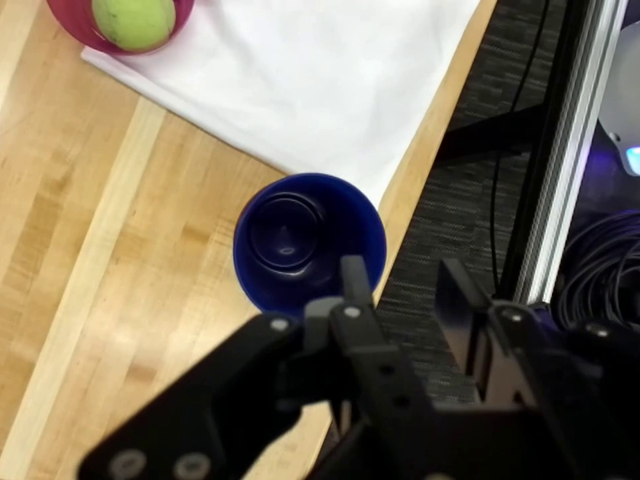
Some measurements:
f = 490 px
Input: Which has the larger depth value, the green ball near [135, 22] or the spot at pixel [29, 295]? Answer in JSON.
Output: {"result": "spot at pixel [29, 295]"}
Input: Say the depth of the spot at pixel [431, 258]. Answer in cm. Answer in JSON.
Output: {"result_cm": 160.8}
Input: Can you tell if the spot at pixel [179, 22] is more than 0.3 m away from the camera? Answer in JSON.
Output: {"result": true}
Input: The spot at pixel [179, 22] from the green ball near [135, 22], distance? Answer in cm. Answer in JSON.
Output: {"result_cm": 4.0}
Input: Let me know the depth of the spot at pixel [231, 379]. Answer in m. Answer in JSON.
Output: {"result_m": 0.098}
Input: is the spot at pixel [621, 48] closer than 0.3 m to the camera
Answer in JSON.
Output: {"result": false}
